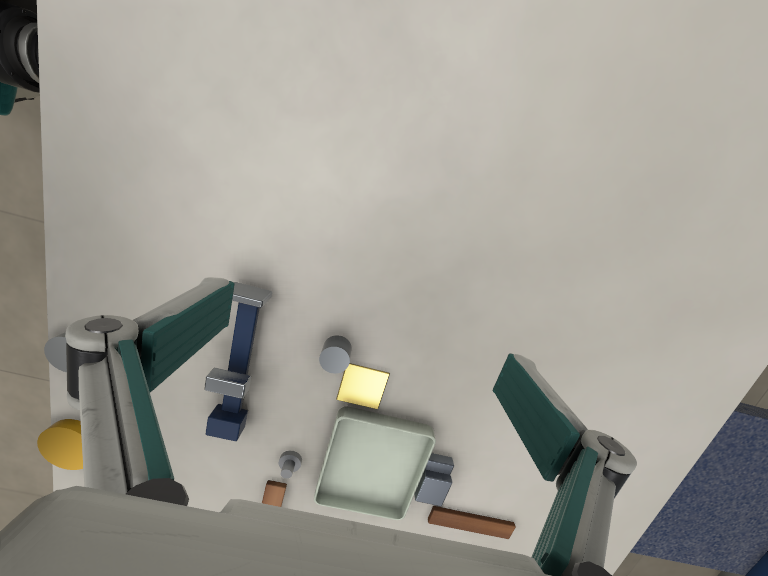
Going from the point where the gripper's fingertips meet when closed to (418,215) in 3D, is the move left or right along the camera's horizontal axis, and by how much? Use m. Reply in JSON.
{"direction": "right", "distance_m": 0.041}

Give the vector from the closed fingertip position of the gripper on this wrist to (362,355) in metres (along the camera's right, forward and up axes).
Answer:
(-0.018, 0.199, -0.050)

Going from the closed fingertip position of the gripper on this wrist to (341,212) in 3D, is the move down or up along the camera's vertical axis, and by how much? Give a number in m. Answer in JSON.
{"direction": "up", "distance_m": 0.101}

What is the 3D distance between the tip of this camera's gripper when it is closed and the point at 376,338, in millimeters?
195

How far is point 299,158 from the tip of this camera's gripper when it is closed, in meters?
0.21

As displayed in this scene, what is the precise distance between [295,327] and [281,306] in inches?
1.10

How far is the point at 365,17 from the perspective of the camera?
271 millimetres

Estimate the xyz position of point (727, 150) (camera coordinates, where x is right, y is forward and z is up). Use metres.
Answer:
(0.324, 0.306, 0.130)

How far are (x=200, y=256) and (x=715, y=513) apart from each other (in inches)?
47.68

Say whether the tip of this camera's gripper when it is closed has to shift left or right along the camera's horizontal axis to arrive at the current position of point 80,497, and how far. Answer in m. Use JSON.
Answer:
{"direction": "left", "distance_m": 0.032}

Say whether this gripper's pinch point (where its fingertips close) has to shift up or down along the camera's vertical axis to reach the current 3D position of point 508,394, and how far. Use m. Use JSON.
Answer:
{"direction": "down", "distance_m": 0.027}

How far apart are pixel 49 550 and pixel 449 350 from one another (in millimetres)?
354

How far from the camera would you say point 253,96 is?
287 millimetres

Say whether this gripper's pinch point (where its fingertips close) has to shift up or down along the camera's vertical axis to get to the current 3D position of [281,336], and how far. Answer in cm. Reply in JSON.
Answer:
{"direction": "down", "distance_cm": 2.7}

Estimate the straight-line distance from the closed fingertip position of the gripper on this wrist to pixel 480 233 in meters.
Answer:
0.20

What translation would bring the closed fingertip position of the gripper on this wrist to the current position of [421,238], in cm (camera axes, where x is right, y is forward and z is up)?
(4.5, 15.8, 7.7)

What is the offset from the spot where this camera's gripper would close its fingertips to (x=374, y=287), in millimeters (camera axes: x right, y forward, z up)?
(-3, 174, 27)

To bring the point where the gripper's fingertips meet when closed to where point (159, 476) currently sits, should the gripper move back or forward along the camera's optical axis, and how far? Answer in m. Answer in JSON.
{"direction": "back", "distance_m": 0.107}

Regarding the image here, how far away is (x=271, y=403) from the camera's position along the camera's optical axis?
0.39 m

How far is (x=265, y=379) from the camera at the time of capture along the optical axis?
0.38 meters
